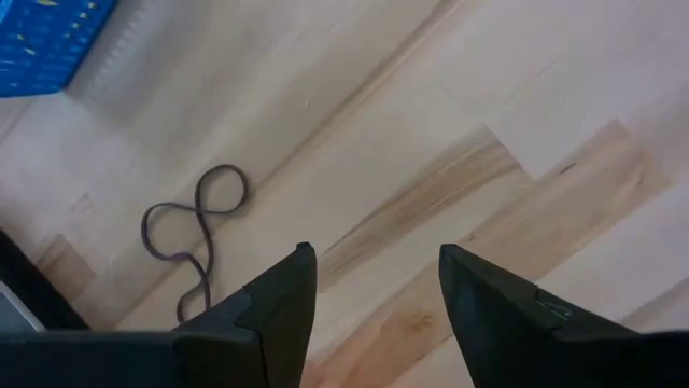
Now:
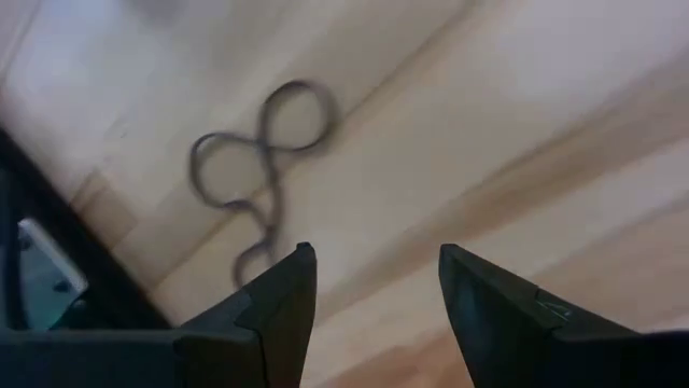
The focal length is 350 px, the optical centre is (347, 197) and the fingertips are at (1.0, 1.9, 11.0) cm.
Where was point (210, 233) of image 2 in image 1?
[160, 279]
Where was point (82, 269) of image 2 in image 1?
[40, 320]
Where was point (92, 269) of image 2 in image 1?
[51, 320]
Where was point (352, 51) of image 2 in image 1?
[260, 144]
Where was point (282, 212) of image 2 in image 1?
[215, 261]
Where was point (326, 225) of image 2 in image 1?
[249, 268]
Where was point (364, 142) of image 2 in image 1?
[272, 205]
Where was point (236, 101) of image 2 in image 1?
[178, 180]
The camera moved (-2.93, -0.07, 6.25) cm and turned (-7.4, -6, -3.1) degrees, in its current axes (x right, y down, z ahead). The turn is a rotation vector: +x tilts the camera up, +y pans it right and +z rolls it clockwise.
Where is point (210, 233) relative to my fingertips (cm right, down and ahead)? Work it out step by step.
Same point in image 1: (160, 279)
Lens distortion: small, but the shift is too small to rely on once the turn is undone
Depth by eye ≈ 18.2 cm
Right of the camera = (x − centre x) × depth / focal length = (210 − 347) × 18.2 / 350 = -7.1 cm
Down from the camera = (y − centre y) × depth / focal length = (233 − 197) × 18.2 / 350 = 1.9 cm
Offset = (right, down, depth) − fingertips = (-7.1, 1.9, 18.2) − (1.0, 1.9, 11.0) = (-8.1, 0.0, 7.2) cm
Would the fingertips close on that exact spot? no
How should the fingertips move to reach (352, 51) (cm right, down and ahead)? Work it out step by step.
Same point in image 1: (260, 144)
Lens distortion: small
Without the rotation = (260, 144) rotated by (7.4, 6, 3.1) degrees = (300, 94)
Disparity in x = 300 − 352 = -52 px
Pixels from centre = 300 − 347 = -47 px
Depth = (focal length × move right − pixels from centre × move ahead) / disparity = (350 × (-2.93) − (-47) × 6.25) / (-52) = (-1025.5 − (-293.75)) / (-52) = -731.75 / (-52) = 14.1 cm
Right of the camera = (x − centre x) × depth / focal length = (352 − 347) × 14.1 / 350 = 0.2 cm
Down from the camera = (y − centre y) × depth / focal length = (51 − 197) × 14.1 / 350 = -5.9 cm
Offset = (right, down, depth) − fingertips = (0.2, -5.9, 14.1) − (1.0, 1.9, 11.0) = (-0.8, -7.8, 3.1) cm
Would the fingertips close on that exact spot? no
